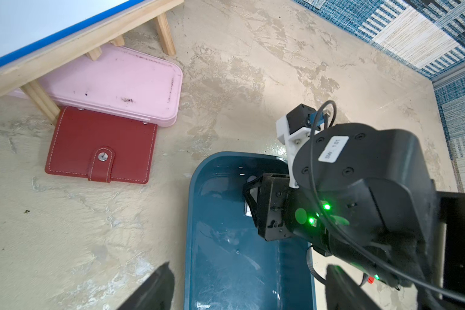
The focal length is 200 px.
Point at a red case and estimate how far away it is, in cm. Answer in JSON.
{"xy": [89, 134], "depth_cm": 24.0}
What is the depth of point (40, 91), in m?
0.21
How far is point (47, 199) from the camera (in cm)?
22.4
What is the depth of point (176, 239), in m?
0.27
